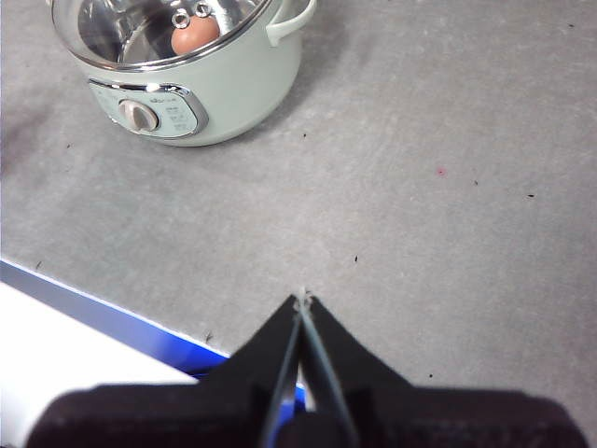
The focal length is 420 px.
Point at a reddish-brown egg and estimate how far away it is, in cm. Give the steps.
Position in the image: (193, 36)
Edge pixels: (171, 44), (215, 21)
Size in the image = √((215 − 171)² + (44 − 21)²) = 50 px
Physical size ≈ 5.6 cm
Depth = focal length × physical size ÷ size in the image = 420 × 5.6 ÷ 50 = 47.0 cm
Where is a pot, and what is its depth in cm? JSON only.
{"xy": [187, 89], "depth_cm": 39.8}
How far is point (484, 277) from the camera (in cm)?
39.0
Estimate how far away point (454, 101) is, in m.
0.478
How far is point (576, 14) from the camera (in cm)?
50.7
